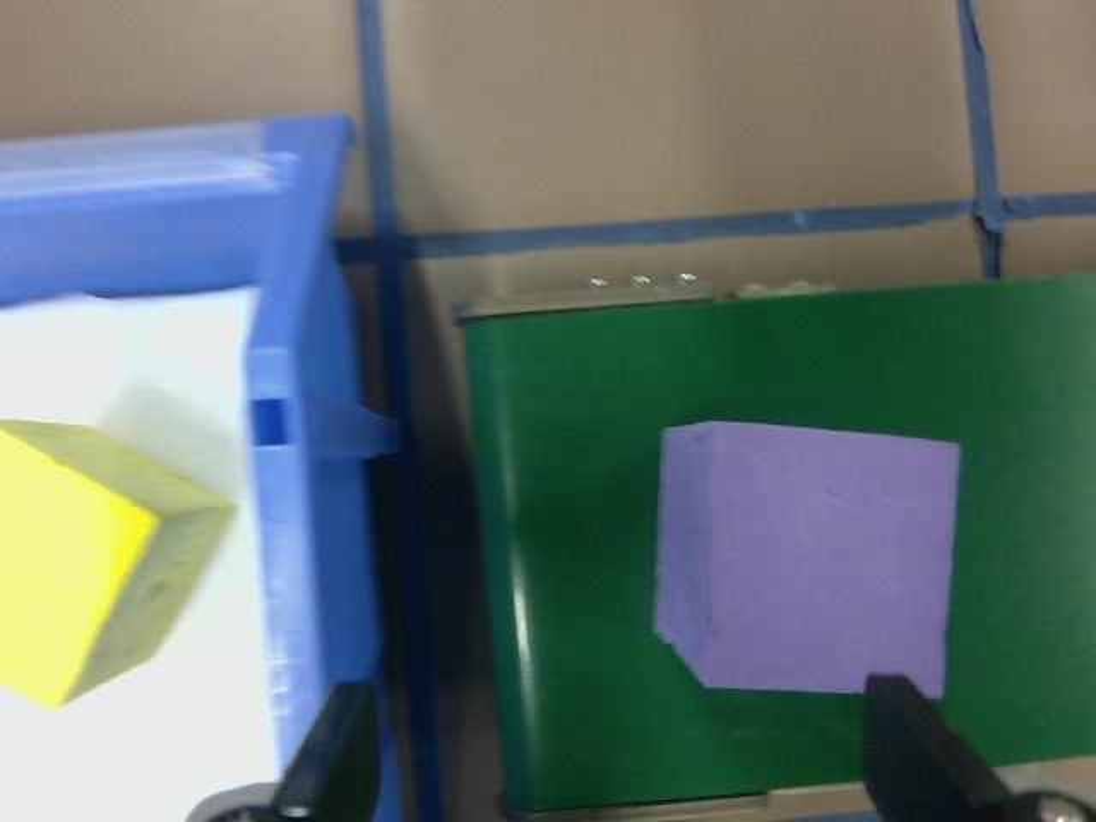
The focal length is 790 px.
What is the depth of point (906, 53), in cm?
32.0
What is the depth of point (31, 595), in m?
0.210
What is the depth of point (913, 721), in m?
0.122
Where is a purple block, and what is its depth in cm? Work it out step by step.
Location: (809, 557)
Endpoints: (658, 552), (951, 565)
Span in pixels = √((951 - 658)² + (565 - 552)²) = 293 px
Physical span ≈ 8.5 cm
Distance from the camera = focal length · physical span / span in pixels = 790 · 8.5 / 293 = 22.9 cm
